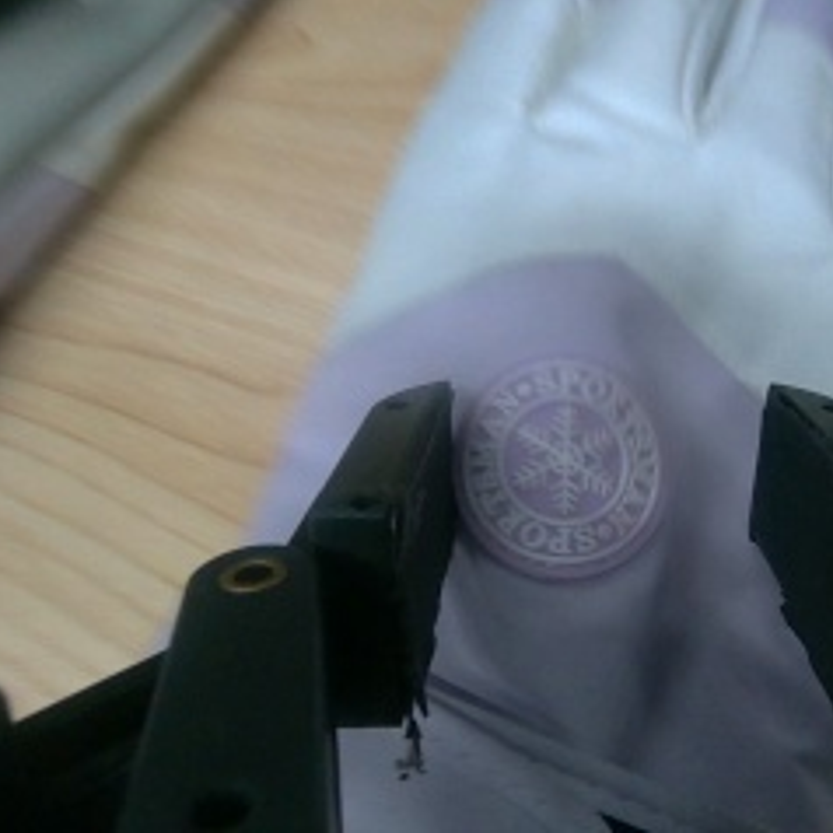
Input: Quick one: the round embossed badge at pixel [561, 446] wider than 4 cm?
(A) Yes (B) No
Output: (B) No
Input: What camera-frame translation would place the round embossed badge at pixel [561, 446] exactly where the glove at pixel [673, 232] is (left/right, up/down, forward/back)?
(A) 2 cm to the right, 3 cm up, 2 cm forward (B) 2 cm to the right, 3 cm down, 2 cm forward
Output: (A) 2 cm to the right, 3 cm up, 2 cm forward
